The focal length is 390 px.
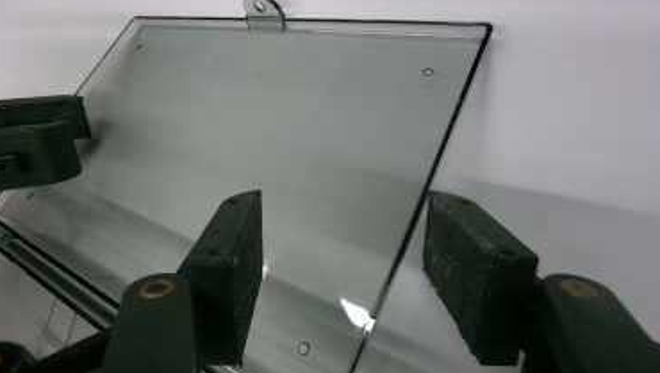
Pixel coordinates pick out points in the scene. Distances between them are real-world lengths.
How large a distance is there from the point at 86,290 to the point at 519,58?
14.8 cm

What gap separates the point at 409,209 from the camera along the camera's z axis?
0.125 metres

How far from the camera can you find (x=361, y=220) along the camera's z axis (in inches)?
5.18

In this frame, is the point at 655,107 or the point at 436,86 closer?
the point at 655,107

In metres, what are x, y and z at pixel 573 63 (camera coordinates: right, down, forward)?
(0.068, -0.034, 0.112)

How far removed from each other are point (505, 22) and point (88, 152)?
21.2cm

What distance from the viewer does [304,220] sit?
142 millimetres

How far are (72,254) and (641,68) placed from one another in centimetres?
24.8

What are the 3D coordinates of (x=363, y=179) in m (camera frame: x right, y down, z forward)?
(0.011, -0.002, 0.134)

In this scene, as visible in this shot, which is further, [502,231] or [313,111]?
[313,111]

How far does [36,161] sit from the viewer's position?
0.145m

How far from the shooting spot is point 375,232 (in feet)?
0.422

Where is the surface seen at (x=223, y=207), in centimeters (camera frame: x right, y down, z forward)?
(-2.4, 0.5, 8.8)

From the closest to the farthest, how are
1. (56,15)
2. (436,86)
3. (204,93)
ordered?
(436,86) < (204,93) < (56,15)

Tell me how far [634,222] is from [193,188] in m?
0.153

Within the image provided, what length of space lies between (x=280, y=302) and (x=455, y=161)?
0.254ft

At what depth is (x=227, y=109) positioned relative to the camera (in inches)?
6.63

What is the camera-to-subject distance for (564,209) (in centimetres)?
10.6

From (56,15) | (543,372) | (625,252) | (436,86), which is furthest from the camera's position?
(56,15)

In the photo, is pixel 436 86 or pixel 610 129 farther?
pixel 436 86

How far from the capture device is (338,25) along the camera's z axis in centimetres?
15.0

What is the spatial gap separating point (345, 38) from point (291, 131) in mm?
40

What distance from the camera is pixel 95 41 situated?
229 mm
